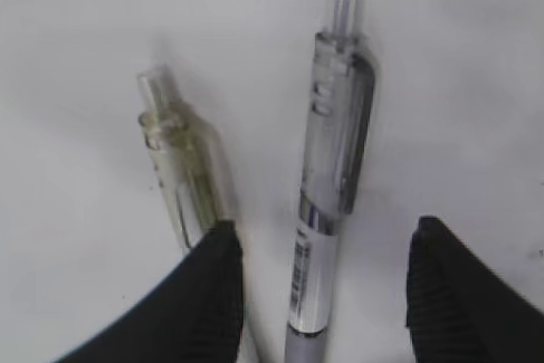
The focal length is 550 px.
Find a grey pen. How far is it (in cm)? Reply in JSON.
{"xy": [327, 241], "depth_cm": 14.8}
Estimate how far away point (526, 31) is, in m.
0.128
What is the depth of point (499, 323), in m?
0.077
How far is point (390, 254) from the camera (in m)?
0.154
